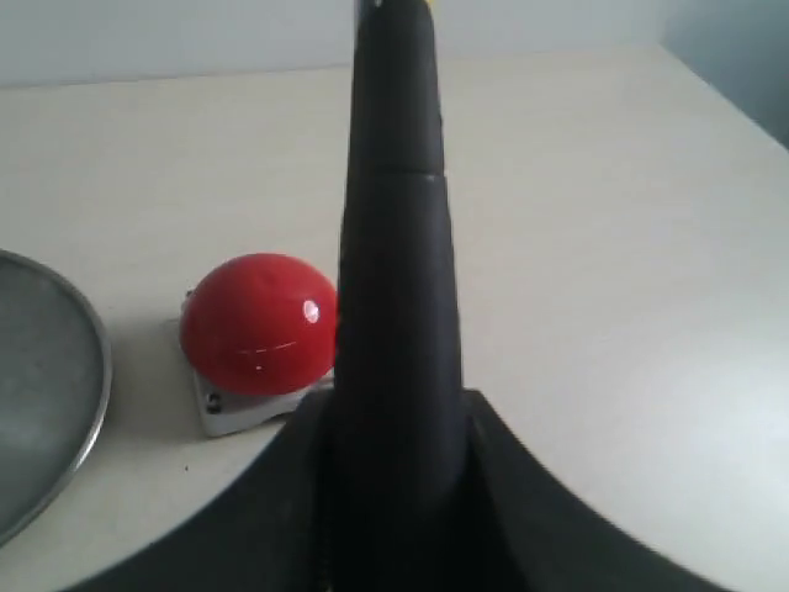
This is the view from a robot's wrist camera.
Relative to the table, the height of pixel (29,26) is 5 centimetres.
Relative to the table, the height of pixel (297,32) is 4 centimetres.
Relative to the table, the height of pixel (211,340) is 5 centimetres.
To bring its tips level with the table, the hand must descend 22 centimetres.
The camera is 33 centimetres above the table.
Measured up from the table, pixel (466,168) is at 0 centimetres.
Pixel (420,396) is 26 centimetres above the table.
